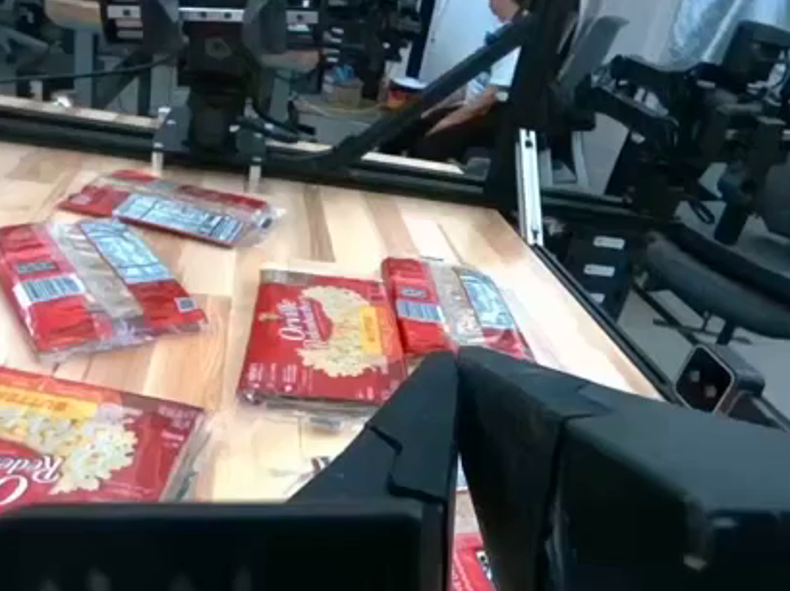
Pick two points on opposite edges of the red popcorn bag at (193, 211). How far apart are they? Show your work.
Actual span ≈ 17.6 cm
Opposite edges: (84, 187), (268, 228)
Apparent span = sqrt((268 - 84)^2 + (228 - 187)^2) = 189 px
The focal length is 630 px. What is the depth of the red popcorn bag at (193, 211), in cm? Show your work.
Distance from the camera = focal length * actual span / apparent span = 630 * 17.6 / 189 = 58.7 cm
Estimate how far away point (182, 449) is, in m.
0.300
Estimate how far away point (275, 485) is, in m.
0.309
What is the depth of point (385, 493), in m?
0.061
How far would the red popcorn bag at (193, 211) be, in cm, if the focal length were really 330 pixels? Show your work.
Distance from the camera = focal length * actual span / apparent span = 330 * 17.6 / 189 = 30.7 cm
